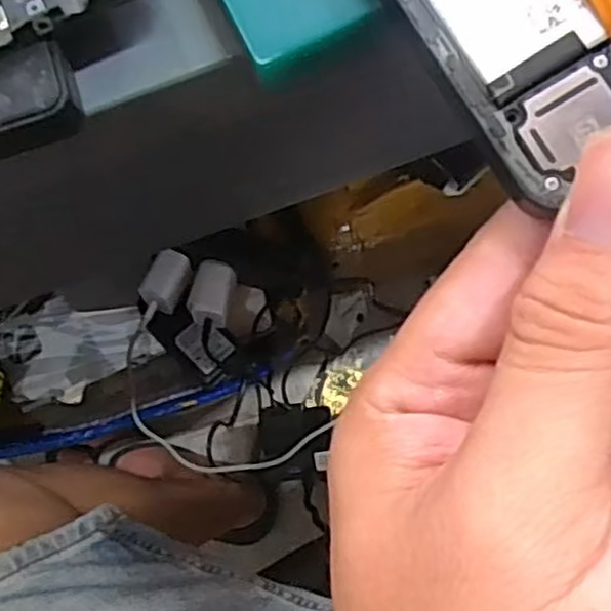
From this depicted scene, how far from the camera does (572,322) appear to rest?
12.5 centimetres

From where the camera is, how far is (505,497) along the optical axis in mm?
120

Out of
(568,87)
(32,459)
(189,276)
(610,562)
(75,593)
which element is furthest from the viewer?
(32,459)

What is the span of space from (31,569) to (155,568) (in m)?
0.070

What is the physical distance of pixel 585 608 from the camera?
11.6cm

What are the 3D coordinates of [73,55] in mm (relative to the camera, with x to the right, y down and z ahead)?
(-53, -56, 171)

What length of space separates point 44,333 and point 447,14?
60.1 cm

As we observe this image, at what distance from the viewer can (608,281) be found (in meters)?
0.126

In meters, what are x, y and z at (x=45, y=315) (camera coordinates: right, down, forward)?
(-0.235, 0.009, 0.673)

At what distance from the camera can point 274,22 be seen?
15.5 centimetres

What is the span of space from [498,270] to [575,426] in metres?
0.038

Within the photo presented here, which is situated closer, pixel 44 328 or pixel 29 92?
pixel 29 92

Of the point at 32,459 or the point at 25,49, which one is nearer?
the point at 25,49

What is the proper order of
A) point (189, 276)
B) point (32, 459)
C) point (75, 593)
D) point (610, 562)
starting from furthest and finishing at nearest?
point (32, 459), point (189, 276), point (75, 593), point (610, 562)

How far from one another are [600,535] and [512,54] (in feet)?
0.282

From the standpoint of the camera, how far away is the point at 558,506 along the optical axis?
11.9 cm

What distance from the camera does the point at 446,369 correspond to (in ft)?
0.495

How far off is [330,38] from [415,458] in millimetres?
86

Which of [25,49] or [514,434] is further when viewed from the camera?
[25,49]

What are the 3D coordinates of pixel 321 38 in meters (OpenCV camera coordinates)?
(0.003, -0.054, 0.156)

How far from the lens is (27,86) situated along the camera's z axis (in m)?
0.155

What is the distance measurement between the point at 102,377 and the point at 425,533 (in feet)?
1.942

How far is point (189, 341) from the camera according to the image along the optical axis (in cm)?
63.9
